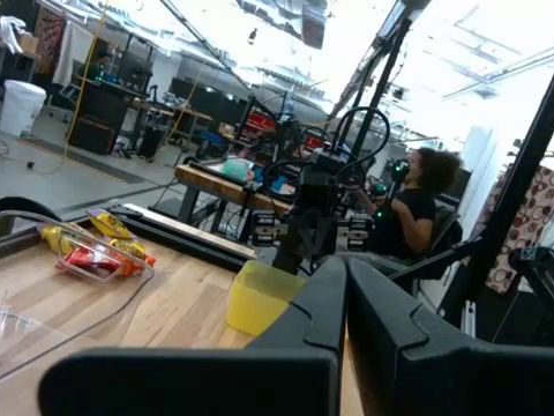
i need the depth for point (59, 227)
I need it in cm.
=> 59.9 cm
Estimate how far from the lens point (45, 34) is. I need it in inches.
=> 189.9 in
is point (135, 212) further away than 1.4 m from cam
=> no
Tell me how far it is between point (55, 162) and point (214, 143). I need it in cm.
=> 188.8 cm
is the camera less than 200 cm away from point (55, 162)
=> no
